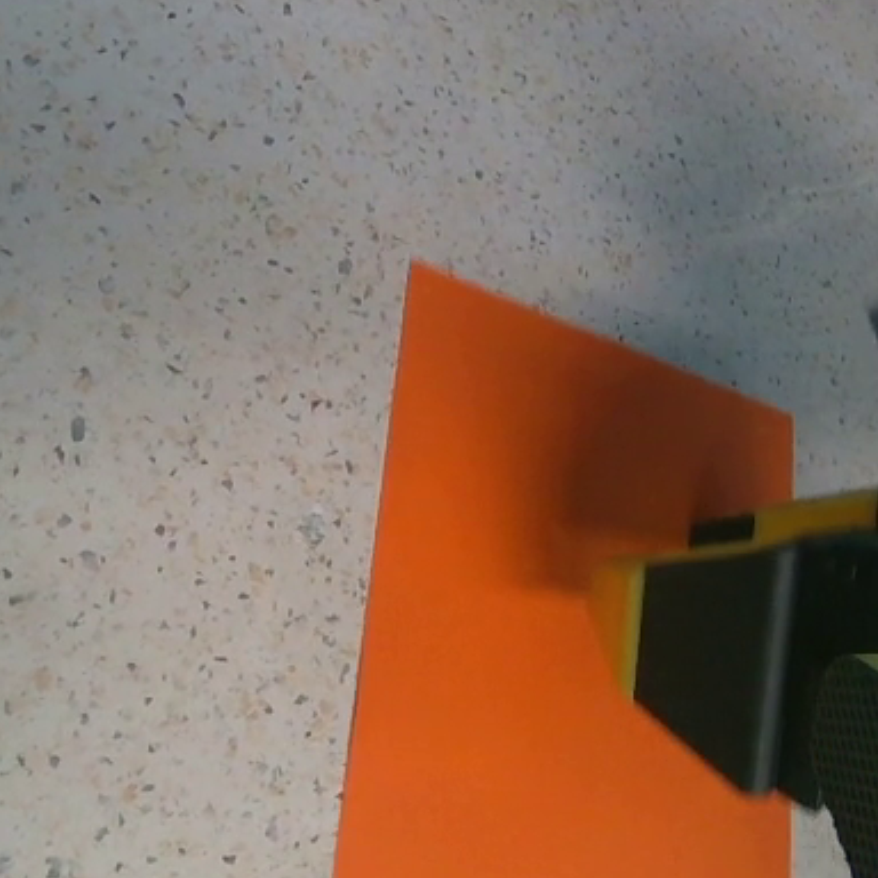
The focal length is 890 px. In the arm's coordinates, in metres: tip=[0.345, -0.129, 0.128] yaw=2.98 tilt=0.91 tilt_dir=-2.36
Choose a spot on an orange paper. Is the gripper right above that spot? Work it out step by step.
Orange paper: pixel (508, 792)
Where the gripper would land: (53, 630)
Error right in the image ≈ 0.130 m
Error up in the image ≈ -0.049 m
Image right, in the arm's axes = (cos(yaw), sin(yaw)) = (cos(2.98), sin(2.98)) = (-0.987, 0.161)
Image up, in the arm's axes = (-sin(yaw), cos(yaw)) = (-0.161, -0.987)
Move = error right × image right + error up × image up = 0.130 × (-0.987, 0.161) + (-0.049) × (-0.161, -0.987) = (-0.120, 0.069) m
New position = tip + move = (0.345, -0.129) + (-0.120, 0.069) = (0.225, -0.060) m
Distance to move = √((-0.120)² + 0.069²) = 0.138 m
Lined up (within 0.02 m)? 0.138 ≥ 0.02, so no
